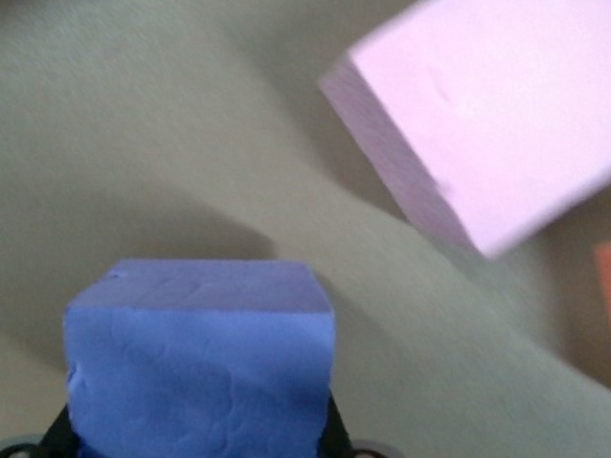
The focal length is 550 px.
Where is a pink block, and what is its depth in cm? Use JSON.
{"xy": [529, 81], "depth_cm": 12.9}
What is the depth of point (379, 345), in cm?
19.8
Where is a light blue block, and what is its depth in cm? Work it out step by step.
Position in the image: (202, 358)
Edge pixels: (70, 406), (326, 406)
Apparent size = 326 − 70 = 256 px
True size ≈ 5.7 cm
Depth = focal length × true size / apparent size = 550 × 5.7 / 256 = 12.2 cm
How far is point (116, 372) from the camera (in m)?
0.120
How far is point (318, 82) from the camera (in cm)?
18.9
